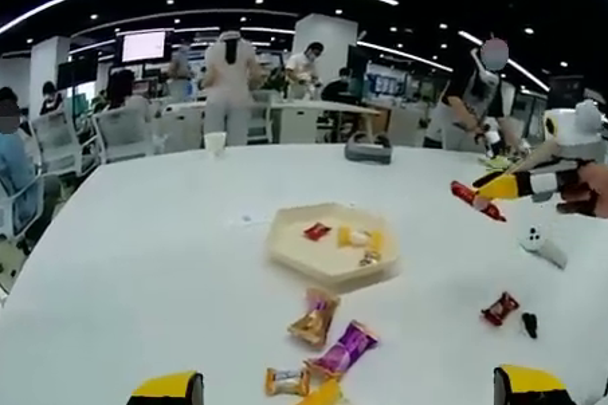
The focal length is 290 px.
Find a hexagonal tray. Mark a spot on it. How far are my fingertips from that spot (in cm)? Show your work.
Where the fingertips would meet: at (338, 350), depth ≈ 12.4 cm
Hexagonal tray: at (328, 263), depth ≈ 41.7 cm
Ahead = object depth − fingertip depth = 41.7 − 12.4 = 29.3 cm
Right of the fingertips ≈ -2.0 cm
Down from the fingertips ≈ -1.7 cm
Distance = √(ahead² + right² + down²) = √(29.3² + (-2.0)² + (-1.7)²) = 29.4 cm
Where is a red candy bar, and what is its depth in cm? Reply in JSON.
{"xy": [494, 314], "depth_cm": 35.1}
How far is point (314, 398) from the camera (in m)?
0.232
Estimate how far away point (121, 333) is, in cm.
25.3
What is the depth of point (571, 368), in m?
0.268
